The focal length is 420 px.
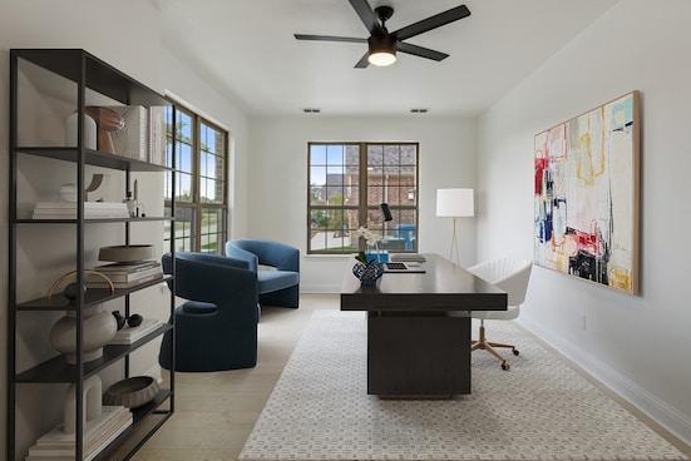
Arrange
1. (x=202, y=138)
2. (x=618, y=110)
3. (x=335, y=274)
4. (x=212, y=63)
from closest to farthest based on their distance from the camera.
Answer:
(x=618, y=110) < (x=212, y=63) < (x=202, y=138) < (x=335, y=274)

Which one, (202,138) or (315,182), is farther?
(315,182)

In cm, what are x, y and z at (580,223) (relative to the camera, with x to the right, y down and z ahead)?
(179, -5, 310)

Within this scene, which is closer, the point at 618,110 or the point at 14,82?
the point at 14,82

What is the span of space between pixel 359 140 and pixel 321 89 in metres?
1.55

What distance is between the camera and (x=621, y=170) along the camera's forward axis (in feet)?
8.53

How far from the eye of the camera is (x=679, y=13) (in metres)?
2.13

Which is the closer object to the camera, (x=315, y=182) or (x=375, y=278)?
(x=375, y=278)

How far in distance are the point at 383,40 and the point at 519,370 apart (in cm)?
255

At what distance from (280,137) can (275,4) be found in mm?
3449

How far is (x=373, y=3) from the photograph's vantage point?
271 centimetres

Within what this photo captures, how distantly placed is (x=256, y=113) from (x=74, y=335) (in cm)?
459

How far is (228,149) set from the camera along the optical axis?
18.2 ft

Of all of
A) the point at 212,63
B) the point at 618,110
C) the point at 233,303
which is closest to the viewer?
the point at 618,110

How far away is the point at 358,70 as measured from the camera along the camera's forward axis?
13.2 ft

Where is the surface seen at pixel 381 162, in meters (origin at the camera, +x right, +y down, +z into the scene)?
(0.56, -1.04, 6.26)

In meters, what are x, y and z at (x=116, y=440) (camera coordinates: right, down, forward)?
(-1.05, 0.96, 1.98)

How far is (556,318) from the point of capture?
3.60m

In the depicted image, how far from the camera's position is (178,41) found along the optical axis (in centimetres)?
343

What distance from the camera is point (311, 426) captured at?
7.59ft

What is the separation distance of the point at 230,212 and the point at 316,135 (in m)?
1.70

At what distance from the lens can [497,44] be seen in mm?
3368

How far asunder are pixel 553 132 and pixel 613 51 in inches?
35.1
